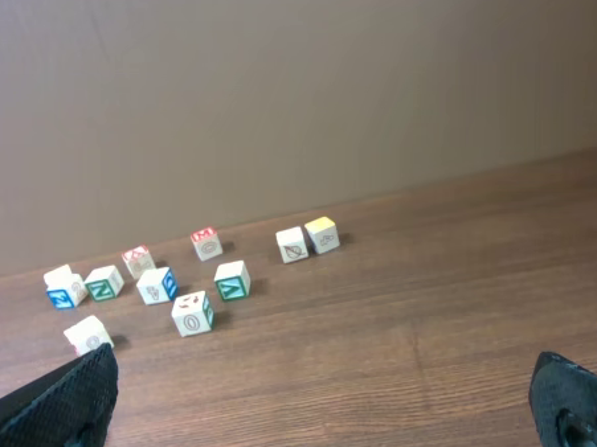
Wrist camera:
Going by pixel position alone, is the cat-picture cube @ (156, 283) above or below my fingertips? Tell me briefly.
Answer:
The cat-picture cube @ (156, 283) appears above the fingertips in the image.
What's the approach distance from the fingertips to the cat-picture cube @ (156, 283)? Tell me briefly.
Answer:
33.3 cm in the pointing direction.
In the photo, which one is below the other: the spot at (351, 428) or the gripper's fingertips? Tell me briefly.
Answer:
In the photo, the spot at (351, 428) is below the gripper's fingertips.
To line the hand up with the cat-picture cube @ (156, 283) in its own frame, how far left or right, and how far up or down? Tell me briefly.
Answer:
Move 19.1 cm left and 20.0 cm down.
